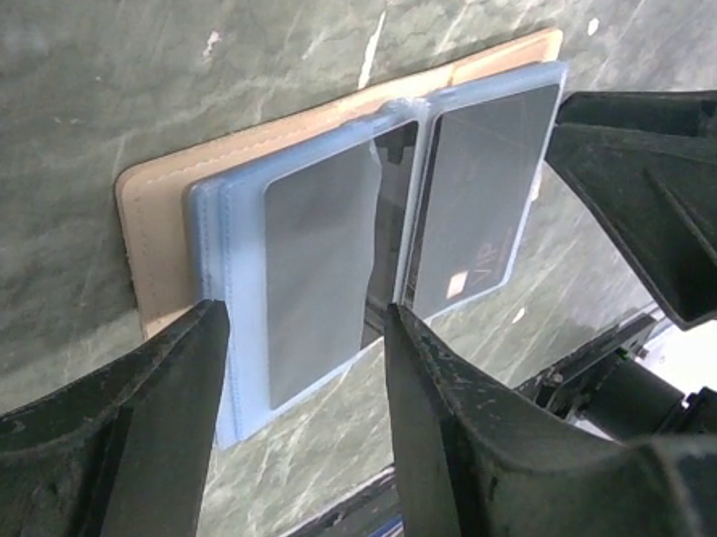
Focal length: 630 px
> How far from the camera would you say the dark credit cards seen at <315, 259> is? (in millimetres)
Roughly 171 mm.
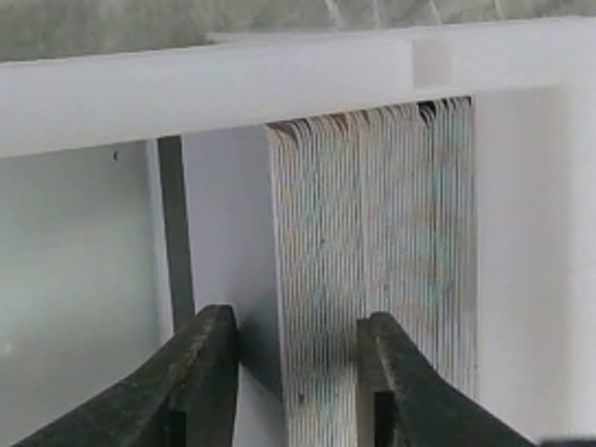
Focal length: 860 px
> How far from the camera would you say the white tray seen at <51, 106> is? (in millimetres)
Roughly 144 mm.
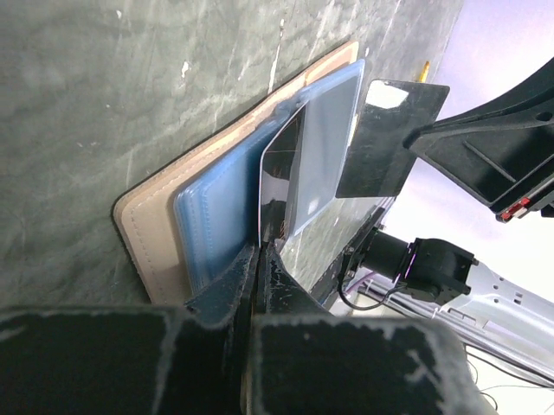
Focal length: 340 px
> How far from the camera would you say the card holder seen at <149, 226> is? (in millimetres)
Roughly 95 mm.
